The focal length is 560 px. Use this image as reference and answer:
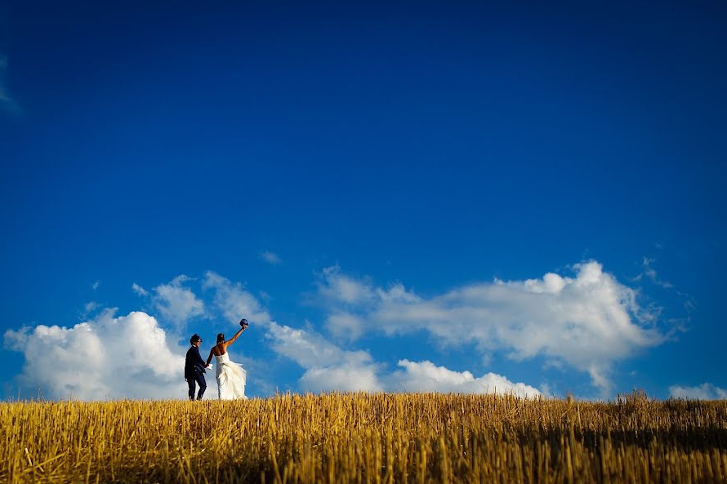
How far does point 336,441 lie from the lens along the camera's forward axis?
686 centimetres

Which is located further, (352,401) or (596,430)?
(352,401)

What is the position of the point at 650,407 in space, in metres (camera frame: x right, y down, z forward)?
(8.07, 4.68, 15.72)

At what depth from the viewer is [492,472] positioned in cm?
522

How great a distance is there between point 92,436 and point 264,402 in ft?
18.7

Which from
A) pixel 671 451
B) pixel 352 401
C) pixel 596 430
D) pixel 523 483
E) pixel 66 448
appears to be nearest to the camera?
pixel 523 483

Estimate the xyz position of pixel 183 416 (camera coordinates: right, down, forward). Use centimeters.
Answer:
(-353, 344, 1094)

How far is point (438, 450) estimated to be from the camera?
6.13m

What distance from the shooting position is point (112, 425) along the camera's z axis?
9.74 m

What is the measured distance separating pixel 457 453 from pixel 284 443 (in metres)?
2.69

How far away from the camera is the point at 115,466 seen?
24.4ft

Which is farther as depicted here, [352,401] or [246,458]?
[352,401]

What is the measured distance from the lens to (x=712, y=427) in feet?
34.5

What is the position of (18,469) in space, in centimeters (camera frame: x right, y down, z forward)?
(-440, 291, 711)

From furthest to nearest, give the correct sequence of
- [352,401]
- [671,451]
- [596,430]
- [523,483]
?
[352,401] → [596,430] → [671,451] → [523,483]

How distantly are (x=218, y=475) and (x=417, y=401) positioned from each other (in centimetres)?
963

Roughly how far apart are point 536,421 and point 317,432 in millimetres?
4285

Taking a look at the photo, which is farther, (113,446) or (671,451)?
(113,446)

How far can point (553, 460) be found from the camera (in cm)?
627

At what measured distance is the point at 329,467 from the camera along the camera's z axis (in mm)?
5364

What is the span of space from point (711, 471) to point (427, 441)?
296cm

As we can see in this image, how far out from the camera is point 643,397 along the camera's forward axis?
17.1 m

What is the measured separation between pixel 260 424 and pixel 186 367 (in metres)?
7.23
